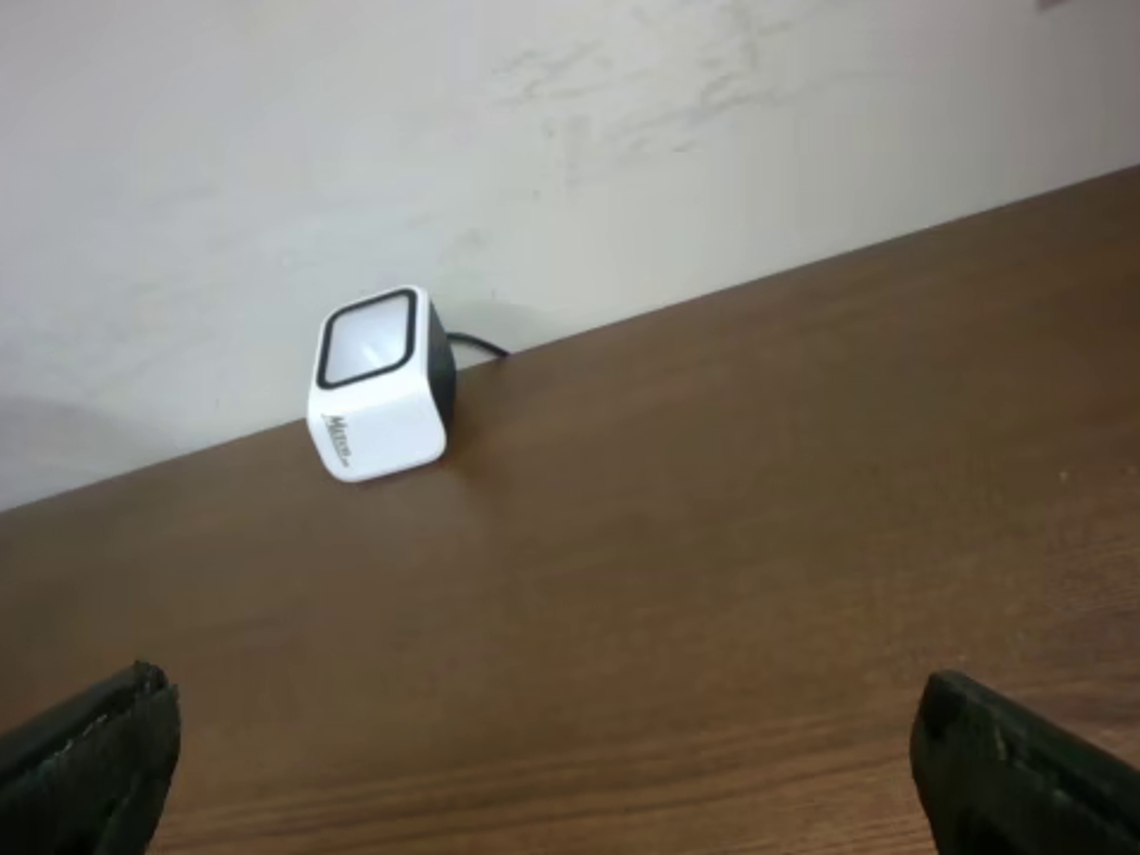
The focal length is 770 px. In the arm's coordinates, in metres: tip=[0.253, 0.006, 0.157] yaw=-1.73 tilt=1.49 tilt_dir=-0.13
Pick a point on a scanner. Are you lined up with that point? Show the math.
Scanner: at (383, 388)
Going straight down, the gripper lands: below the image
Gap right in the image ≈ -0.147 m
Gap up in the image ≈ 0.385 m
Image right, in the arm's axes = (cos(yaw), sin(yaw)) = (cos(-1.73), sin(-1.73)) = (-0.159, -0.987)
Image up, in the arm's axes = (-sin(yaw), cos(yaw)) = (0.987, -0.159)
Move = gap right · image right + gap up · image up = -0.147 · (-0.159, -0.987) + 0.385 · (0.987, -0.159) = (0.403, 0.084) m
New position = tip + move = (0.253, 0.006) + (0.403, 0.084) = (0.656, 0.090) m
Distance to move = √(0.403² + 0.084²) = 0.412 m
Lined up (within 0.02 m)? 0.412 ≥ 0.02, so no
